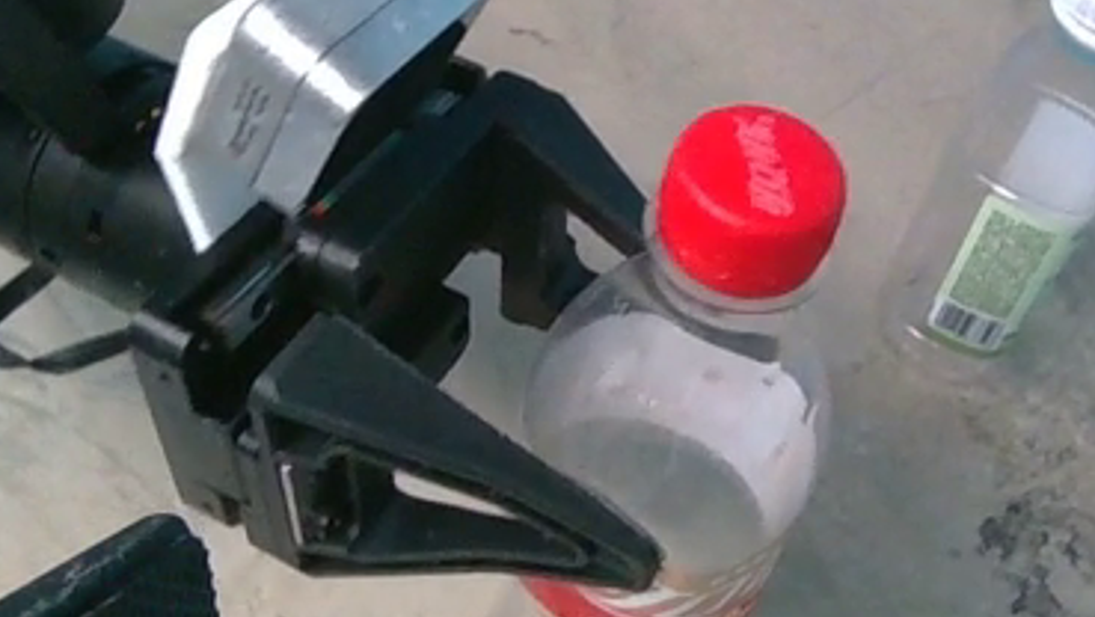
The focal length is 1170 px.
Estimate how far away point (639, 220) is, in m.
0.254
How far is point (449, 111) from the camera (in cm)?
26.1
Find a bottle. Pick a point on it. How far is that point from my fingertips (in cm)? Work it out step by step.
Where the fingertips would meet: pixel (739, 573), depth ≈ 9.6 cm
Bottle: pixel (678, 384), depth ≈ 21.0 cm
Forward = object depth - fingertip depth = 21.0 - 9.6 = 11.4 cm
Right of the fingertips ≈ -0.9 cm
Down from the fingertips ≈ 0.5 cm
Total distance = √(forward² + right² + down²) = √(11.4² + (-0.9)² + 0.5²) = 11.4 cm
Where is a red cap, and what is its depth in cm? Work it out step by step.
Position in the image: (752, 200)
Opposite edges: (720, 292), (780, 112)
Size in pixels = √((780 - 720)² + (292 - 112)²) = 190 px
Real size ≈ 3.1 cm
Depth = focal length · real size / size in pixels = 1170 · 3.1 / 190 = 19.1 cm
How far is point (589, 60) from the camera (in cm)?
59.3
